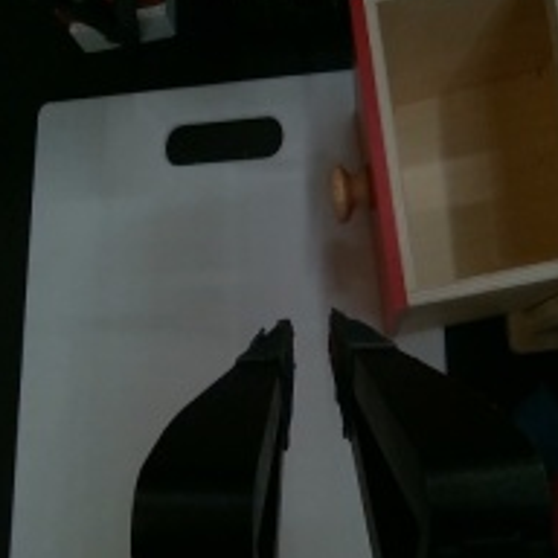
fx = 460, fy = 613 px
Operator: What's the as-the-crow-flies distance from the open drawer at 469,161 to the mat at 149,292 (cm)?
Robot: roughly 21.2 cm
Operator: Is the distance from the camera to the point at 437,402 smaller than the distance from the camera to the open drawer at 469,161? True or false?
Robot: true
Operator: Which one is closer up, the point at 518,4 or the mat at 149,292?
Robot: the point at 518,4
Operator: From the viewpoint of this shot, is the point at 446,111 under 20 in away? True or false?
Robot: true
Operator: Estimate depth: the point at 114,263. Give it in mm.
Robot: roughly 304 mm
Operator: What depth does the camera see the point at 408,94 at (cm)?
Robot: roughly 28.0 cm
